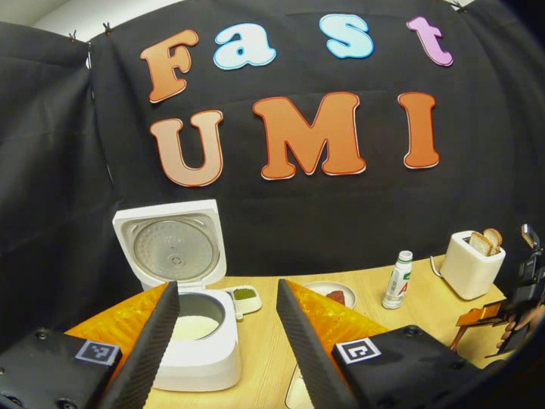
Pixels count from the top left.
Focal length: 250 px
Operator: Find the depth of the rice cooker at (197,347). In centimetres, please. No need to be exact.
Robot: 32 centimetres
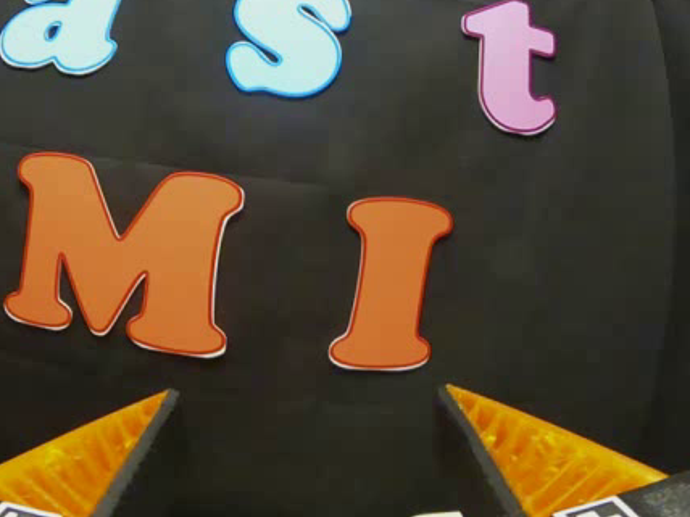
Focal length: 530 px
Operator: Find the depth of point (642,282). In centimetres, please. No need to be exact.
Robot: 87 centimetres
